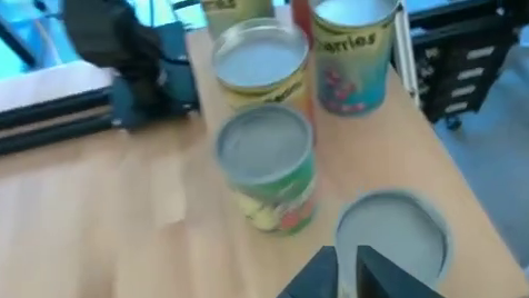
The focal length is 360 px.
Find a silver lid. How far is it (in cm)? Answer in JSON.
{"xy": [260, 48], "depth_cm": 25.7}
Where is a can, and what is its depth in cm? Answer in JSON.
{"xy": [266, 137], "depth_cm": 23.9}
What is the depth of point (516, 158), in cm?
140.5
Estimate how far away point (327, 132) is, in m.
0.337
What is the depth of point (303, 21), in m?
0.287
